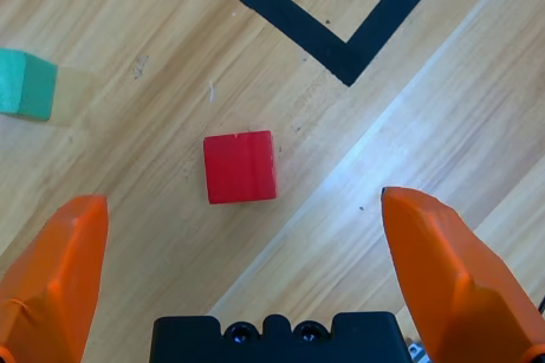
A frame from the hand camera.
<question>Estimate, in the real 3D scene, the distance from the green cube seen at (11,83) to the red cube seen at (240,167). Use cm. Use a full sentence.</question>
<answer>The real-world distance between the green cube seen at (11,83) and the red cube seen at (240,167) is approximately 15.4cm.</answer>
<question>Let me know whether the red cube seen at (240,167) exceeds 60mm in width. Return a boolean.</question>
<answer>false</answer>
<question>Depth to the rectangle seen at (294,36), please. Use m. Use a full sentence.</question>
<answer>Seen from the camera, the rectangle seen at (294,36) lies at a depth of 0.305m.</answer>
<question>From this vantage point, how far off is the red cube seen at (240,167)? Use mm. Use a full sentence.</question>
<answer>The depth of the red cube seen at (240,167) is 271mm.</answer>
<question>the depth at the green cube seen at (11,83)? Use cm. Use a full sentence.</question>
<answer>Looking through the camera, the green cube seen at (11,83) is about 29.1cm away.</answer>
